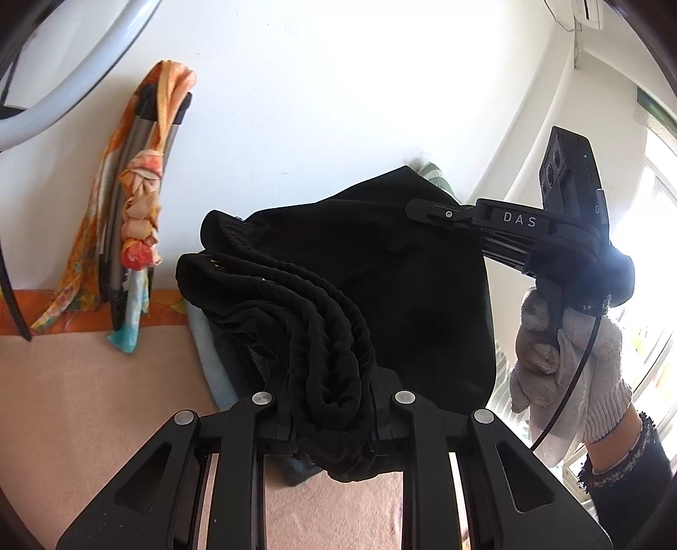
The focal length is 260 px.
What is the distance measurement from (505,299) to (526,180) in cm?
58.2

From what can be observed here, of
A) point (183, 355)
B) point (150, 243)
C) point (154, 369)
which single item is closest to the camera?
point (150, 243)

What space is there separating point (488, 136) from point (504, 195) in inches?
10.09

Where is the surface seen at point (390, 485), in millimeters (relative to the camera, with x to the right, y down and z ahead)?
(82, 297, 278)

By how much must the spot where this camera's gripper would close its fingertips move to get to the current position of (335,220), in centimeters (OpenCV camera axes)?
(0.2, -7.6, 5.5)

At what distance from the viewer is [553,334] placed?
12.7 cm

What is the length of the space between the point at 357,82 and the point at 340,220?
13.15 inches

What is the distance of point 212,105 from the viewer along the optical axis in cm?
25.4

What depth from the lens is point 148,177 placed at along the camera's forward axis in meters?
0.185

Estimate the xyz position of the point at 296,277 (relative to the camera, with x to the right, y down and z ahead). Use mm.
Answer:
(-16, 0, 115)

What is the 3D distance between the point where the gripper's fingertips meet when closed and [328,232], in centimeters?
8.7

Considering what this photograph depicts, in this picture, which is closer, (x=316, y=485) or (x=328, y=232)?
(x=328, y=232)

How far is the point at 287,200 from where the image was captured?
44.3 cm

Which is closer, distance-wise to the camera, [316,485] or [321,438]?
[321,438]

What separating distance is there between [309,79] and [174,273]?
0.377m

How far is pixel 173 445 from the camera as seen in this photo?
1.96 inches

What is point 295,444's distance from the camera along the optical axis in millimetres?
65

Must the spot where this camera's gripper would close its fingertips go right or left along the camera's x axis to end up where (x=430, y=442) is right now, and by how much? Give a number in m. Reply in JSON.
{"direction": "right", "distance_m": 0.025}

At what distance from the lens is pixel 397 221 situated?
0.639 feet

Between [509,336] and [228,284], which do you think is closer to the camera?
[228,284]

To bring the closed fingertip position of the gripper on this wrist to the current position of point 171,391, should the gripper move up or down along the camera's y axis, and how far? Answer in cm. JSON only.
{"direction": "down", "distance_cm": 10.5}

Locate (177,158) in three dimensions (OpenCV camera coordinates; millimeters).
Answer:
(-206, -157, 273)

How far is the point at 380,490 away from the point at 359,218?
0.349m

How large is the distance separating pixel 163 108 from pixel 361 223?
0.211 meters

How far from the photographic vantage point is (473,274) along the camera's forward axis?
0.183m

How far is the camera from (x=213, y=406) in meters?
0.268

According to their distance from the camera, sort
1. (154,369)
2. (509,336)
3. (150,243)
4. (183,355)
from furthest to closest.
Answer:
(509,336) > (183,355) > (154,369) > (150,243)
